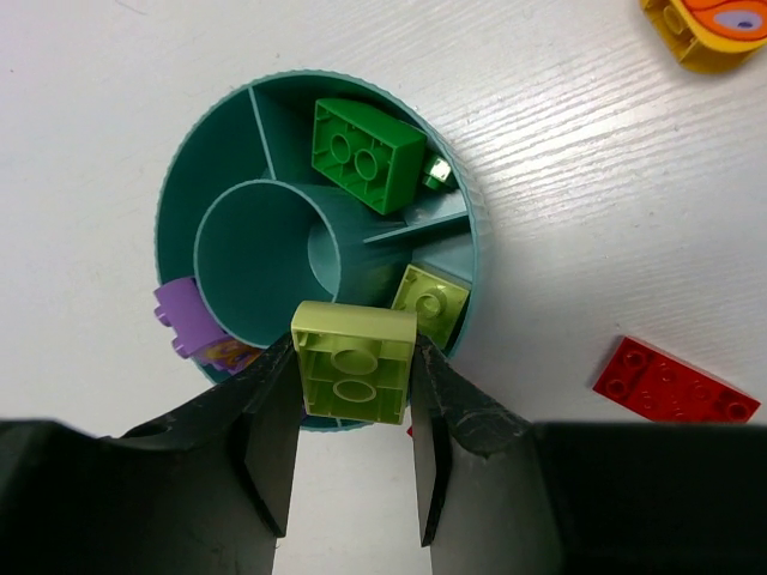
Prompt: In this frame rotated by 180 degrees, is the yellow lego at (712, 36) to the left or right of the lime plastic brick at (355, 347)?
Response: Left

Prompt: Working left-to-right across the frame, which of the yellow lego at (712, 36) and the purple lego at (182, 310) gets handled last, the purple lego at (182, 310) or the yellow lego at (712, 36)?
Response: The yellow lego

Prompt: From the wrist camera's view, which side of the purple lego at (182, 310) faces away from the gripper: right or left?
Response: Left

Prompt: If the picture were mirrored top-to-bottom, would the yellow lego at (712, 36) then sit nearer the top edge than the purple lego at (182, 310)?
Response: No

